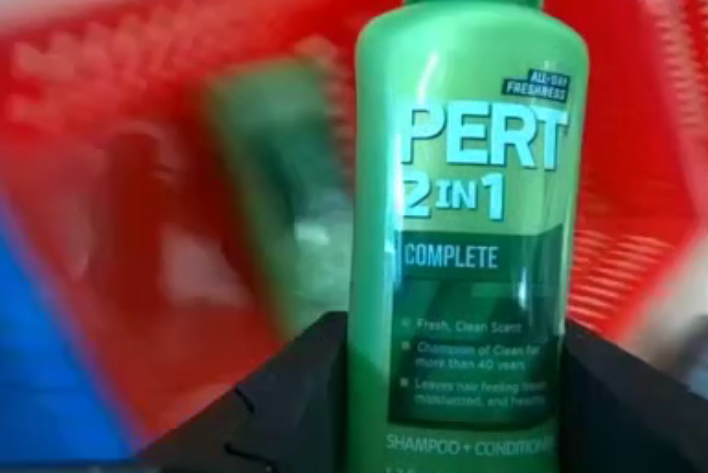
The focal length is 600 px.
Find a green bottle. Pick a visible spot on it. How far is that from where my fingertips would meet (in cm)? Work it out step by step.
Where the fingertips would meet: at (443, 339), depth ≈ 11.0 cm
Green bottle: at (466, 212), depth ≈ 8.2 cm
Forward = object depth − fingertip depth = 8.2 − 11.0 = -2.8 cm
Right of the fingertips ≈ 0.1 cm
Down from the fingertips ≈ -2.2 cm
Total distance = √(forward² + right² + down²) = √((-2.8)² + 0.1² + (-2.2)²) = 3.6 cm
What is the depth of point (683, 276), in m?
0.370
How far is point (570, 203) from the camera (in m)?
0.089
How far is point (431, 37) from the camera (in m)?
0.083
